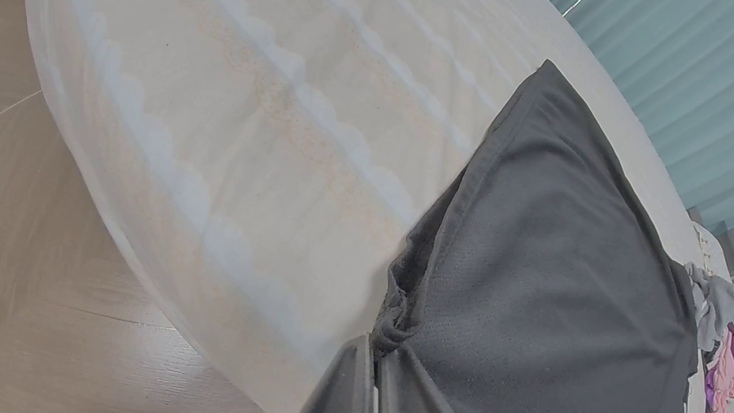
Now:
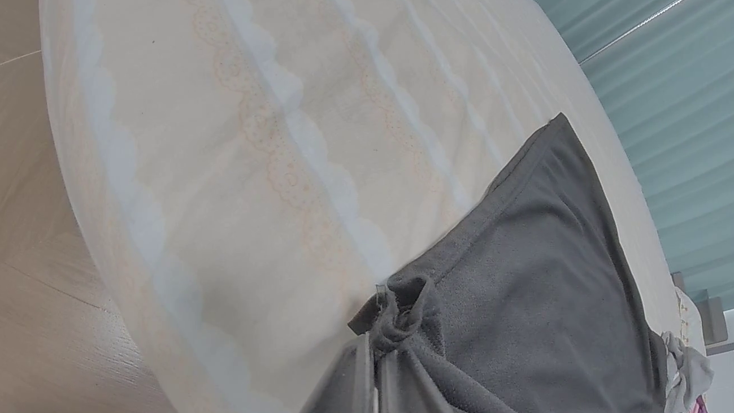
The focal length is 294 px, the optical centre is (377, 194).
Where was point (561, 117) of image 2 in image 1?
[548, 63]
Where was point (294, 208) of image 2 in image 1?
[316, 162]
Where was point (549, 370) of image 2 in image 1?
[573, 292]
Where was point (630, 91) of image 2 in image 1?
[617, 33]
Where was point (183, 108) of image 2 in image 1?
[206, 94]
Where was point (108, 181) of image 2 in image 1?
[150, 165]
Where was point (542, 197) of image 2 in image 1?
[540, 136]
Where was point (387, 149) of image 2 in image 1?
[387, 106]
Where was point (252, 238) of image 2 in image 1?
[285, 190]
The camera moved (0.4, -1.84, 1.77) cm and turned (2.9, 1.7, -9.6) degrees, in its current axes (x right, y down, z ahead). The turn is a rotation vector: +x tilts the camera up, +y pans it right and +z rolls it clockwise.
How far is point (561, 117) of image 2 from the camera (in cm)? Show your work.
Same point in image 1: (548, 63)
Lens distortion: too large to triangulate
Estimated depth ~ 35.6 cm
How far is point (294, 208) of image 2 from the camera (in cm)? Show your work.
Same point in image 1: (316, 162)
Lens distortion: small
Without the rotation = (316, 162) rotated by (-2.9, -1.7, 9.6) degrees = (312, 166)
Shift in y = 166 - 208 = -42 px
Pixels from centre = 166 - 194 = -28 px
Depth = (focal length * move down - pixels from centre * move ahead) / shift = (294 * (-1.84) - (-28) * 1.77) / (-42) = (-540.96 - (-49.56)) / (-42) = -491.4 / (-42) = 11.7 cm
